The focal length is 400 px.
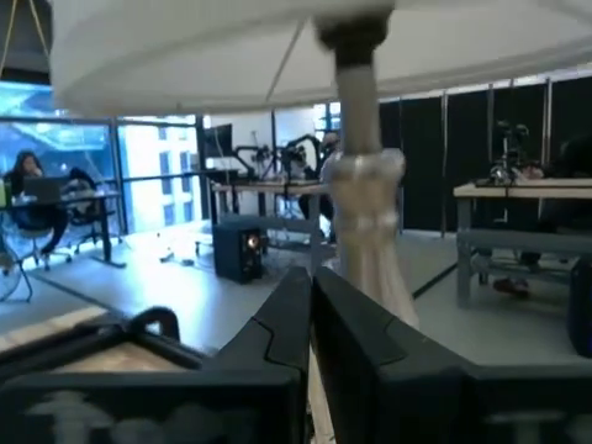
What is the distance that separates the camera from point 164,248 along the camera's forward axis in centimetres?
453.3

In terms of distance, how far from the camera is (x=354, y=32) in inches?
7.14

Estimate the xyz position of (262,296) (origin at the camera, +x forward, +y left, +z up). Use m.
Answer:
(3.089, 0.265, -0.574)

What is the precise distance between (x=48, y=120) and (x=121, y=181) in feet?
3.276

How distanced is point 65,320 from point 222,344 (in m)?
1.797

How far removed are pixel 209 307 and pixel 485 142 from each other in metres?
3.332

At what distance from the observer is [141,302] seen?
301.7 centimetres

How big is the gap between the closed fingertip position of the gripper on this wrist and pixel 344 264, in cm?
10.0

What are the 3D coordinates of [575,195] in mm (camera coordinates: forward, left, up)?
(2273, -1551, 147)

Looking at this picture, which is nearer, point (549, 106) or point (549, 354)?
point (549, 354)

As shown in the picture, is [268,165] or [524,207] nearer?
[524,207]

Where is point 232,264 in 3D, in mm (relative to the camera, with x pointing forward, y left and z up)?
(3502, 561, -372)

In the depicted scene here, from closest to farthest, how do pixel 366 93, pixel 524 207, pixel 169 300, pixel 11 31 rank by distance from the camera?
pixel 366 93, pixel 524 207, pixel 169 300, pixel 11 31

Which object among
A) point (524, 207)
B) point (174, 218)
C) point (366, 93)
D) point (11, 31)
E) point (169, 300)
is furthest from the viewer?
point (174, 218)

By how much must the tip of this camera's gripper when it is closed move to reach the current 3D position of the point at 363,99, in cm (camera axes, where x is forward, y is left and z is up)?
(8.0, -2.6, 7.5)

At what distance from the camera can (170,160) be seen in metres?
5.094

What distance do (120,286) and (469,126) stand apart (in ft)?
12.716

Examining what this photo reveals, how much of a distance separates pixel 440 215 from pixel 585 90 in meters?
1.775

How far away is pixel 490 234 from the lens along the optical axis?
2601mm

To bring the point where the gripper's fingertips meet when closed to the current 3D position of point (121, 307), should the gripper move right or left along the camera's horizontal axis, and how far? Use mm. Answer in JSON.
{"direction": "left", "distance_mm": 1302}

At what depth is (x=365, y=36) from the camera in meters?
0.183

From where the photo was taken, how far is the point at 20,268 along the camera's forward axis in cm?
341.4

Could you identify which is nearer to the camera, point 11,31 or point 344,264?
point 344,264

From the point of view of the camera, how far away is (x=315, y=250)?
3382mm

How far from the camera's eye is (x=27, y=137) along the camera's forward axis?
3978mm

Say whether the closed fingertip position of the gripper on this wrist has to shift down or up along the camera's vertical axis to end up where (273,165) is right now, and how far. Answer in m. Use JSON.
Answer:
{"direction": "up", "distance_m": 0.562}

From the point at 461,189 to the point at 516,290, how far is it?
2.941 feet
